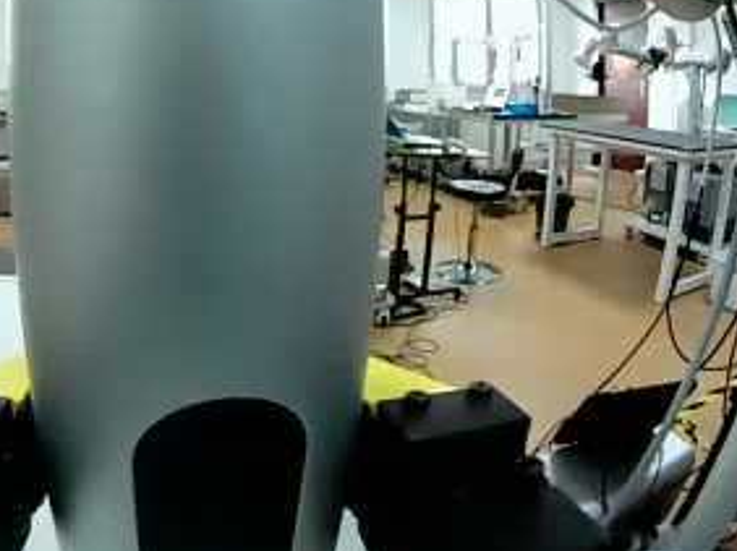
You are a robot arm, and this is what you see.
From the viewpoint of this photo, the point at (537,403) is 1.8 meters away.
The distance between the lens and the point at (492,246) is 3.4 meters.
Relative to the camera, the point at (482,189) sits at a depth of 2.8 meters.
